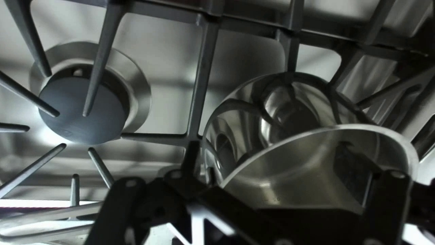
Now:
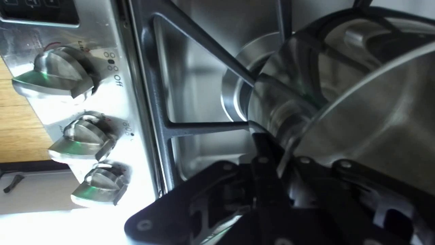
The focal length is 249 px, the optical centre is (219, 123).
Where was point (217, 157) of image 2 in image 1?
[37, 157]
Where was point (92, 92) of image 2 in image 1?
out of view
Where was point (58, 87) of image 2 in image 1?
out of view
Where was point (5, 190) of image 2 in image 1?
out of view
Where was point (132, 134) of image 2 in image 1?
out of view
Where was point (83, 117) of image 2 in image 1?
out of view
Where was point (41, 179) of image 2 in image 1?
out of view
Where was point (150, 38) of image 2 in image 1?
out of view
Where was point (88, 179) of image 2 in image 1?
out of view
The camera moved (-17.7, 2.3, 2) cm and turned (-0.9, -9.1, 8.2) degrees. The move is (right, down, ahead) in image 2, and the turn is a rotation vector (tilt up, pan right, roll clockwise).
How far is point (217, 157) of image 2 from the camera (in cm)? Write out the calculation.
Same point in image 1: (37, 157)
Lens distortion: small
Corrected for the turn = (37, 157) rotated by (0.9, 9.1, -8.2) degrees = (98, 171)
Disparity in x = 98 - 217 = -119 px
Pixels from centre = 98 - 219 = -121 px
Depth = (focal length × move right - pixels from centre × move ahead) / disparity = (249 × (-17.7) - (-121) × 2) / (-119) = (-4407.3 - (-242)) / (-119) = -4165.3 / (-119) = 35.0 cm
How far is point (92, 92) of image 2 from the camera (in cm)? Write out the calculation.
Same point in image 1: out of view, so can't triangulate
Depth ≈ 23.3 cm
